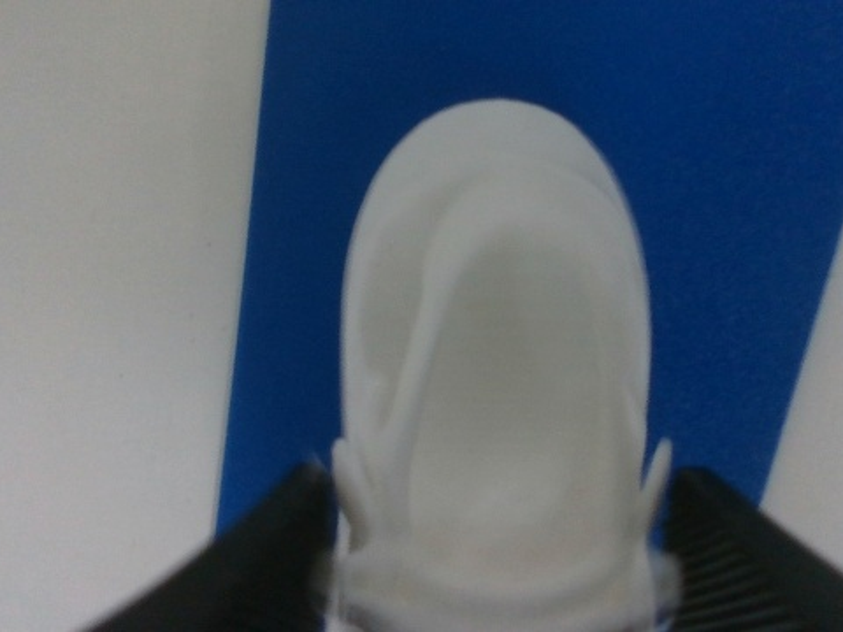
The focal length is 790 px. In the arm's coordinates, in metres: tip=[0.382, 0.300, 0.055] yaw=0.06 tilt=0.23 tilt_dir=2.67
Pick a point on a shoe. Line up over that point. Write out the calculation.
Shoe: pixel (494, 334)
Spot straight below the gripper: (509, 476)
Gap right in the picture ≈ -0.005 m
Gap up in the picture ≈ 0.022 m
Picture right, in the arm's axes = (cos(yaw), sin(yaw)) = (cos(0.06), sin(0.06)) = (0.998, 0.060)
Picture up, in the arm's axes = (-sin(yaw), cos(yaw)) = (-0.060, 0.998)
Move = gap right × picture right + gap up × picture up = -0.005 × (0.998, 0.060) + 0.022 × (-0.060, 0.998) = (-0.006, 0.022) m
New position = tip + move = (0.382, 0.300) + (-0.006, 0.022) = (0.376, 0.322) m
Length of the move = √((-0.006)² + 0.022²) = 0.023 m
Lined up before the move (within 0.02 m)? 0.023 ≥ 0.02, so no
